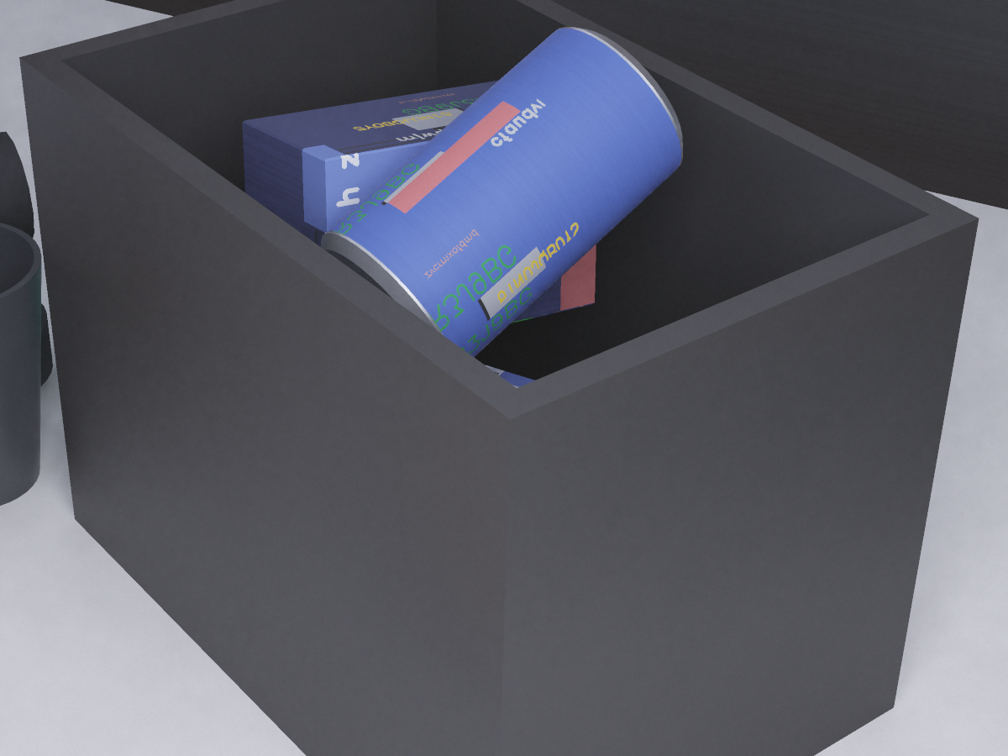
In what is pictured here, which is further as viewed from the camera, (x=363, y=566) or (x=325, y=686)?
(x=325, y=686)

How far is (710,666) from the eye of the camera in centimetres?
69.2

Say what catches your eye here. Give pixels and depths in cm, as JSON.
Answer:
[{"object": "can", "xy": [515, 188], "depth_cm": 67.2}]

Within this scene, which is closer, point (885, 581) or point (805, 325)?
point (805, 325)

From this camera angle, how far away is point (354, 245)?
2.185 ft

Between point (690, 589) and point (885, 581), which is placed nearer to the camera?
point (690, 589)

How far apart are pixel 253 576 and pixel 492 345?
21.3 centimetres

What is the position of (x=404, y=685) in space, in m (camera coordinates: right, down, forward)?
(-0.034, 0.103, 0.675)

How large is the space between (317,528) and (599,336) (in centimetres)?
20.3

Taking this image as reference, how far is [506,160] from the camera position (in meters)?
0.674

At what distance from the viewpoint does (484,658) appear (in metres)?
0.624

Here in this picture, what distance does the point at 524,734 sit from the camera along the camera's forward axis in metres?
0.640

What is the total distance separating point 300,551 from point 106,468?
157 mm

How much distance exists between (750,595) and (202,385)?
0.210 metres

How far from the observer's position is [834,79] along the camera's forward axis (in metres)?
1.234

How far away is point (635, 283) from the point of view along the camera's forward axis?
2.676 feet

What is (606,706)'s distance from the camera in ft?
2.173

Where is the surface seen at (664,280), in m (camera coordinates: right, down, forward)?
(0.064, -0.039, 0.800)
